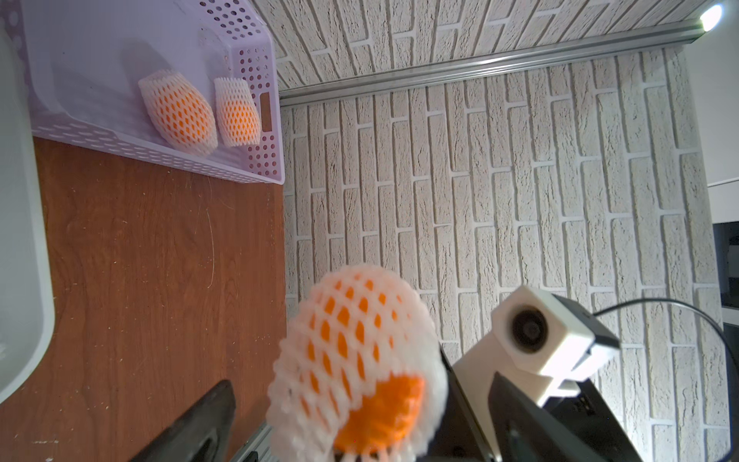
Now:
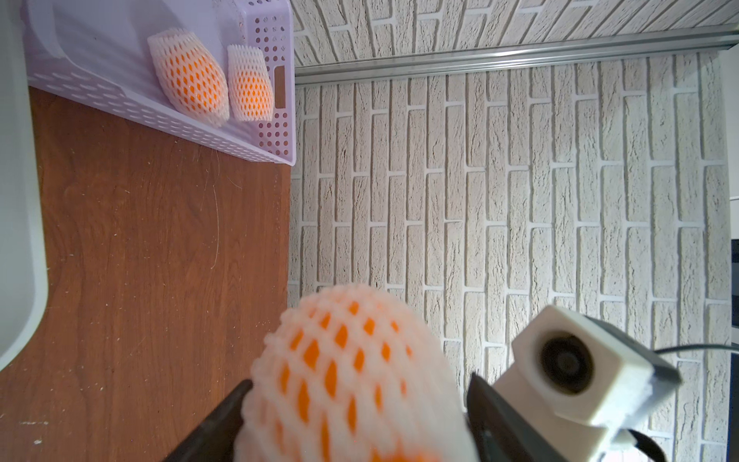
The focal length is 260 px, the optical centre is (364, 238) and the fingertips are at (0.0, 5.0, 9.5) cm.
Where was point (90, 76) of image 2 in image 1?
[87, 125]
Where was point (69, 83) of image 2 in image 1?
[69, 131]
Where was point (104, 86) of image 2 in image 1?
[99, 132]
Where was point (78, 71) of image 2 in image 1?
[76, 122]
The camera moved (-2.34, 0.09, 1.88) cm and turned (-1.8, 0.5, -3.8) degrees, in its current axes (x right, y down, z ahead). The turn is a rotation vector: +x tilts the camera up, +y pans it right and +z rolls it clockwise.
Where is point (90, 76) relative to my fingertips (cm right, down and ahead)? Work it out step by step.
Match in image 1: (87, 125)
Lens distortion: small, but non-square pixels can throw off triangulation
Depth by eye ≈ 16.8 cm
Right of the camera ≈ -17.7 cm
Down from the camera ≈ -9.9 cm
From the fingertips = (right, down, depth) - fingertips = (-17.7, -9.9, 16.8) - (0.0, 5.0, 9.5) = (-17.7, -14.9, 7.3) cm
Would closing now pinch that exact spot? no
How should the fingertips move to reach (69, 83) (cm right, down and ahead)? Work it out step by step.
Match in image 1: (69, 131)
Lens distortion: small, but non-square pixels can throw off triangulation
Depth by eye ≈ 17.9 cm
Right of the camera ≈ -20.3 cm
Down from the camera ≈ -10.1 cm
From the fingertips = (right, down, depth) - fingertips = (-20.3, -10.1, 17.9) - (0.0, 5.0, 9.5) = (-20.3, -15.1, 8.4) cm
Would closing now pinch that exact spot? no
